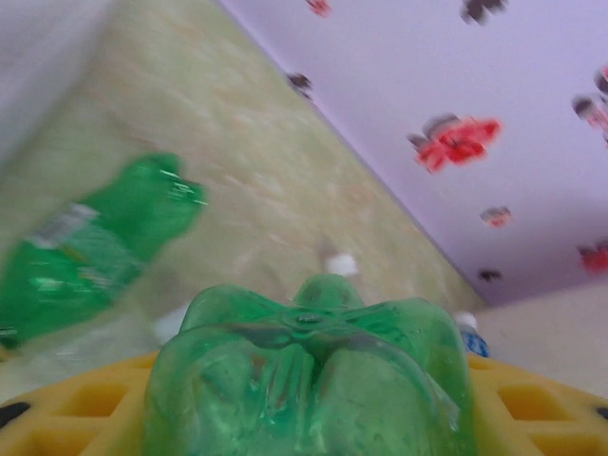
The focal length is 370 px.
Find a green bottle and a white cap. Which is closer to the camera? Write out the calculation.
Green bottle: at (66, 273), depth ≈ 19.5 cm
White cap: at (465, 318), depth ≈ 52.7 cm
Depths: 19.5 < 52.7
Closer to the camera: green bottle
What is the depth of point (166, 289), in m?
0.286
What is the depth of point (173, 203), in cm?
24.3
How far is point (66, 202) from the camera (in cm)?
25.5
